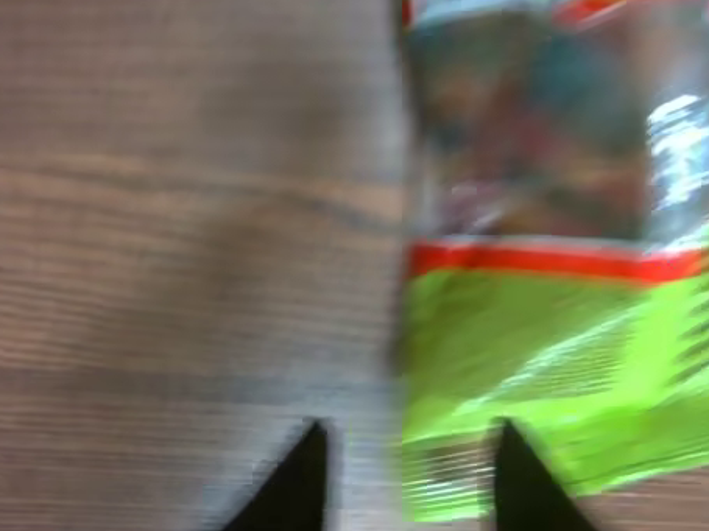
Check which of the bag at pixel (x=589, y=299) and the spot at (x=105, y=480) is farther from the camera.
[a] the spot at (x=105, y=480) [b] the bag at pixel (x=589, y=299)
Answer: [a]
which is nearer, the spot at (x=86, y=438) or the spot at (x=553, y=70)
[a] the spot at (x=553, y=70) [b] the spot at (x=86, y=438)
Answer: [a]
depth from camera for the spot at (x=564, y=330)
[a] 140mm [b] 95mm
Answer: [a]
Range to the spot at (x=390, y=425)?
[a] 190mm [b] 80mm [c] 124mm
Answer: [a]
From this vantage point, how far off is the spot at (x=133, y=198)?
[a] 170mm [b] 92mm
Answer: [a]
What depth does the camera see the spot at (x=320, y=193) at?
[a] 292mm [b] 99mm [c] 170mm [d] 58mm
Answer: [c]
